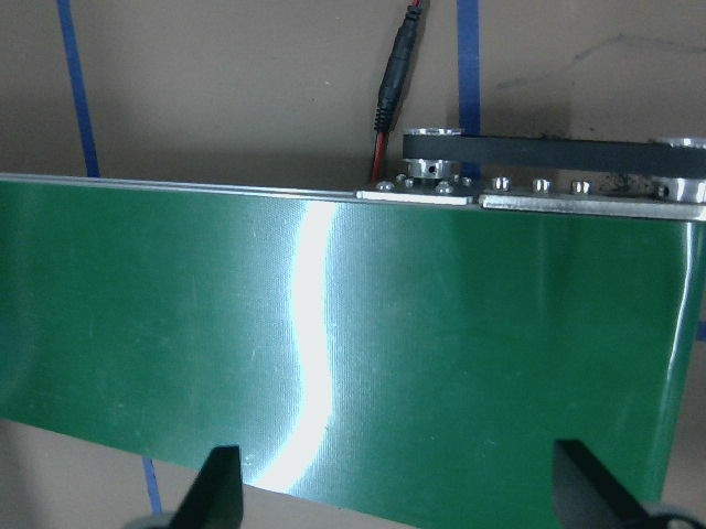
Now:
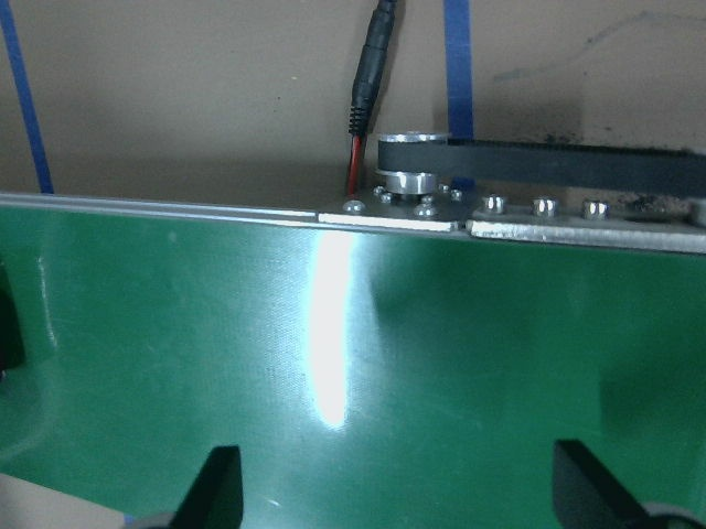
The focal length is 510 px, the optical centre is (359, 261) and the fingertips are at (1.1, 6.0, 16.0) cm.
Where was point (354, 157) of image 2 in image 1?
[378, 150]
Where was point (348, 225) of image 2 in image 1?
[381, 200]
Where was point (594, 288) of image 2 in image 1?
[580, 250]
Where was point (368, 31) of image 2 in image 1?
[394, 44]
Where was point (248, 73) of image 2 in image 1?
[287, 78]
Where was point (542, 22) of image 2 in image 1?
[538, 41]
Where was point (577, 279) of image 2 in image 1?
[566, 241]
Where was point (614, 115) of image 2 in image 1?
[597, 117]
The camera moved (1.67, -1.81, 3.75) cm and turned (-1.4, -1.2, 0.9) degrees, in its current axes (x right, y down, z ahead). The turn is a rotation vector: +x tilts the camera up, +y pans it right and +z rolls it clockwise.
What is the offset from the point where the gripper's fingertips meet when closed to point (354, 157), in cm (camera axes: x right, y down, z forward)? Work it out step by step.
Same point in image 1: (378, 150)
Lens distortion: small
With the camera's turn undone = (378, 150) rotated by (1.4, 1.2, -0.9) degrees = (387, 136)
Shift in x = 387 - 354 = 33 px
Pixels from centre = 387 - 359 = 28 px
Depth = (focal length * move right - pixels from centre * move ahead) / shift = (510 * 1.67 - 28 * 3.75) / 33 = (851.7 - 105) / 33 = 746.7 / 33 = 22.6 cm
Right of the camera = (x - centre x) * depth / focal length = (354 - 359) * 22.6 / 510 = -0.2 cm
Down from the camera = (y - centre y) * depth / focal length = (157 - 261) * 22.6 / 510 = -4.6 cm
Offset = (right, down, depth) - fingertips = (-0.2, -4.6, 22.6) - (1.1, 6.0, 16.0) = (-1.3, -10.6, 6.6) cm
Between the fingers? no
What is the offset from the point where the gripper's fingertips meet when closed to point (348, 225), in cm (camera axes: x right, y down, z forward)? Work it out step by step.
Same point in image 1: (381, 200)
Lens distortion: small
With the camera's turn undone = (381, 200) rotated by (1.4, 1.2, -0.9) degrees = (391, 187)
Shift in x = 391 - 348 = 43 px
Pixels from centre = 391 - 359 = 32 px
Depth = (focal length * move right - pixels from centre * move ahead) / shift = (510 * 1.67 - 32 * 3.75) / 43 = (851.7 - 120) / 43 = 731.7 / 43 = 17.0 cm
Right of the camera = (x - centre x) * depth / focal length = (348 - 359) * 17.0 / 510 = -0.4 cm
Down from the camera = (y - centre y) * depth / focal length = (225 - 261) * 17.0 / 510 = -1.2 cm
Offset = (right, down, depth) - fingertips = (-0.4, -1.2, 17.0) - (1.1, 6.0, 16.0) = (-1.5, -7.2, 1.0) cm
Between the fingers? no
